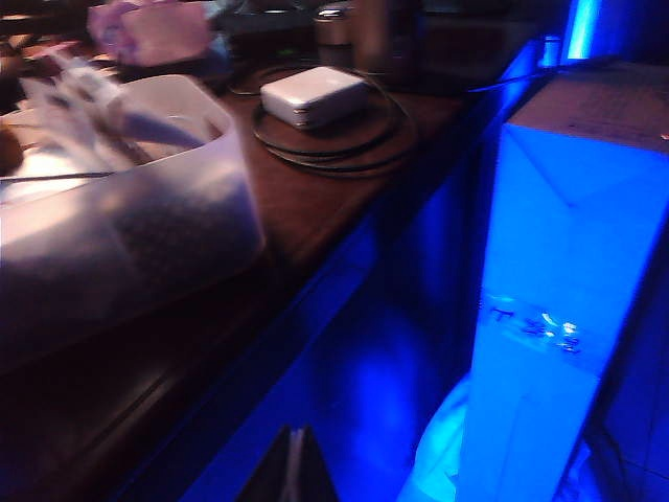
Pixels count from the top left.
sideways alignment to the blue carton located at column 575, row 263: Right by 183 mm.
side offset the box located at column 158, row 209: Left by 89 mm.
tool tip to the white adapter located at column 312, row 94: 396 mm.
